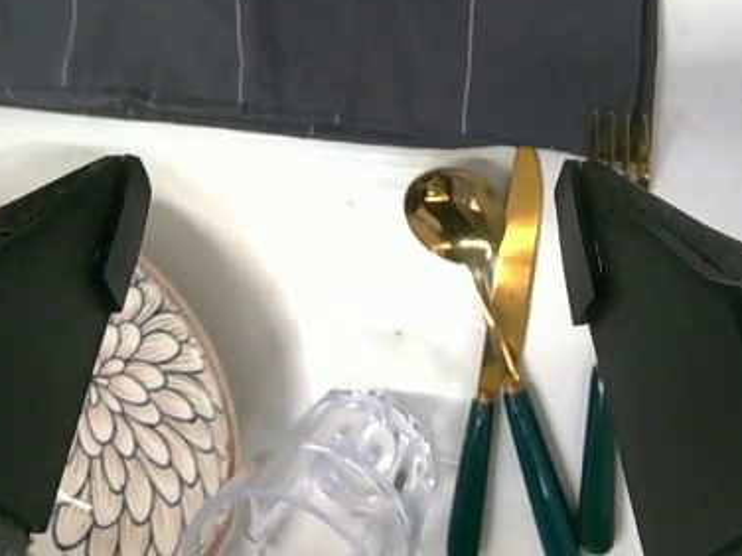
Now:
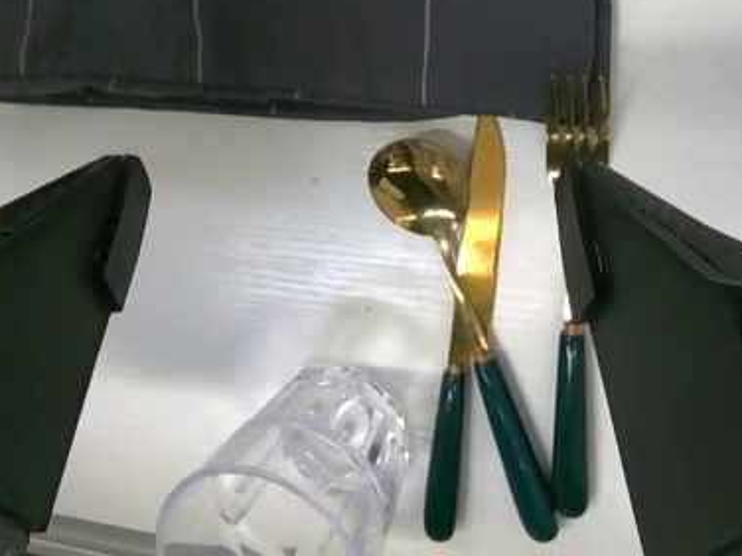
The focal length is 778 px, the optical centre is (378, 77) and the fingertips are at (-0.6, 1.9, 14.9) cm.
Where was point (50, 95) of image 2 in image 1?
[89, 106]
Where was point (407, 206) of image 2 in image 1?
[443, 234]
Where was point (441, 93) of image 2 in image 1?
[481, 123]
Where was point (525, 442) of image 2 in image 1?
[552, 475]
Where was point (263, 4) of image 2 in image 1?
[305, 27]
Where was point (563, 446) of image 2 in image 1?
[591, 482]
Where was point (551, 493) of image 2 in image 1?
[576, 529]
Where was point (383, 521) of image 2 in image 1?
[408, 547]
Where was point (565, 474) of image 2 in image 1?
[591, 510]
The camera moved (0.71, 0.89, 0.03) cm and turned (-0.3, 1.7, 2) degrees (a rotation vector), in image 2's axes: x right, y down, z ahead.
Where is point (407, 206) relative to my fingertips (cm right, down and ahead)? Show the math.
In image 1: (443, 234)
Lens distortion: small
With the camera's turn undone = (443, 234) rotated by (0.3, -1.7, -2) degrees = (425, 227)
Parallax in y = 227 − 206 = 21 px
Pixels from centre = 227 − 77 = 150 px
Depth = (focal length × move down − pixels from centre × move ahead) ÷ parallax = (778 × 0.89 − 150 × 0.03) ÷ 21 = (692.42 − 4.5) ÷ 21 = 687.92 ÷ 21 = 32.8 cm
Right of the camera = (x − centre x) × depth ÷ focal length = (407 − 378) × 32.8 ÷ 778 = 1.2 cm
Down from the camera = (y − centre y) × depth ÷ focal length = (206 − 77) × 32.8 ÷ 778 = 5.4 cm
From the fingertips = (right, down, depth) − fingertips = (1.2, 5.4, 32.8) − (-0.6, 1.9, 14.9) = (1.8, 3.5, 17.9) cm
Between the fingers? no
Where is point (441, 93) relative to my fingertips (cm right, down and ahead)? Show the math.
In image 1: (481, 123)
Lens distortion: small
With the camera's turn undone = (481, 123) rotated by (0.3, -1.7, -2) degrees = (459, 116)
Parallax in y = 116 − 93 = 23 px
Pixels from centre = 116 − 77 = 39 px
Depth = (focal length × move down − pixels from centre × move ahead) ÷ parallax = (778 × 0.89 − 39 × 0.03) ÷ 23 = (692.42 − 1.17) ÷ 23 = 691.25 ÷ 23 = 30.1 cm
Right of the camera = (x − centre x) × depth ÷ focal length = (441 − 378) × 30.1 ÷ 778 = 2.4 cm
Down from the camera = (y − centre y) × depth ÷ focal length = (93 − 77) × 30.1 ÷ 778 = 0.6 cm
From the fingertips = (right, down, depth) − fingertips = (2.4, 0.6, 30.1) − (-0.6, 1.9, 14.9) = (3.0, -1.3, 15.2) cm
Between the fingers? no
